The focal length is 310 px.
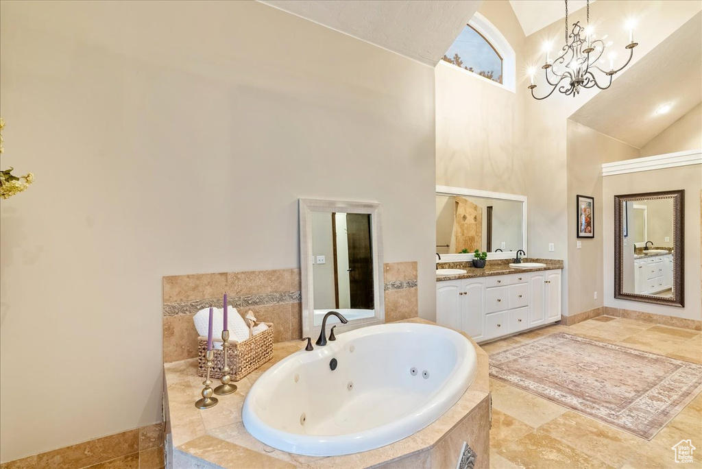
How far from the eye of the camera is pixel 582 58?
353 centimetres

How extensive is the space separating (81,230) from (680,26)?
19.2 feet

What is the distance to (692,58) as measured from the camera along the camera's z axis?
393cm

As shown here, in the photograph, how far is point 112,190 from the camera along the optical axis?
1.56 m

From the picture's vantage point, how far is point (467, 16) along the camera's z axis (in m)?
2.43

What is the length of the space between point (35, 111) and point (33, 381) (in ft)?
4.06

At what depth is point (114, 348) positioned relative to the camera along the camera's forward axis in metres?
1.56

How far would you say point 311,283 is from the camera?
2.10m

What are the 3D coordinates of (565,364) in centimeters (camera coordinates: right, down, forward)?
(210, 128, 304)

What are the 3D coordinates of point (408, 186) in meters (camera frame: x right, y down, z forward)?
(0.49, -0.40, 2.60)

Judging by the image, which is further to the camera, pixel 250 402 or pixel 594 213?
pixel 594 213

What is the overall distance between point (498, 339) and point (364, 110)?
3.10m

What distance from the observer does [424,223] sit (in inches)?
106

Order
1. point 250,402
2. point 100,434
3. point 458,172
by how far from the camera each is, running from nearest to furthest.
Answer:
1. point 250,402
2. point 100,434
3. point 458,172

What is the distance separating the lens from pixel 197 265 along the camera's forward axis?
1.76m

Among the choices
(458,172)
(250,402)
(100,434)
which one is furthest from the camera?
(458,172)

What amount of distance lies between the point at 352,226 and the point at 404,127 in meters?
0.97

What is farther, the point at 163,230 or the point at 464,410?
the point at 163,230

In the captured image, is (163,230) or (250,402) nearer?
(250,402)

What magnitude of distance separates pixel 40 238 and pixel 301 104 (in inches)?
62.0

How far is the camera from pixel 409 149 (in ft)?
8.54

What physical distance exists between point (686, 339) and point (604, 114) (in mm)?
3126

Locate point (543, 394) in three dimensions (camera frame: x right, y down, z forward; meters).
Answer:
(1.54, 1.28, 2.47)
